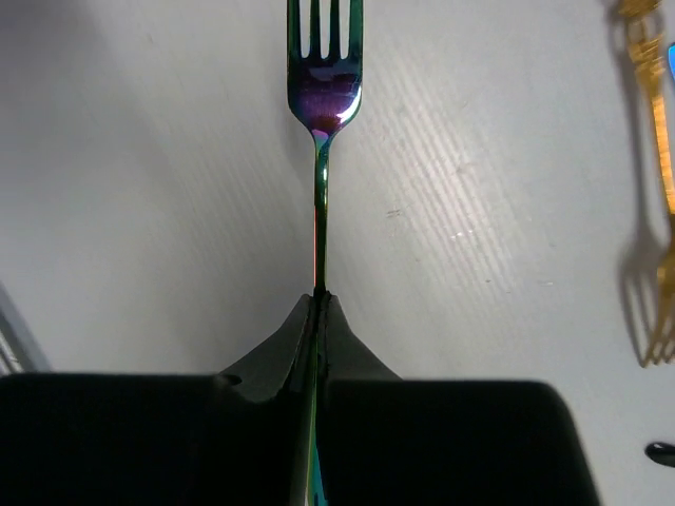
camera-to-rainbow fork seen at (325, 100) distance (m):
0.131
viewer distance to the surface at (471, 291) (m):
0.206
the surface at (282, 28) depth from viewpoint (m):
0.191
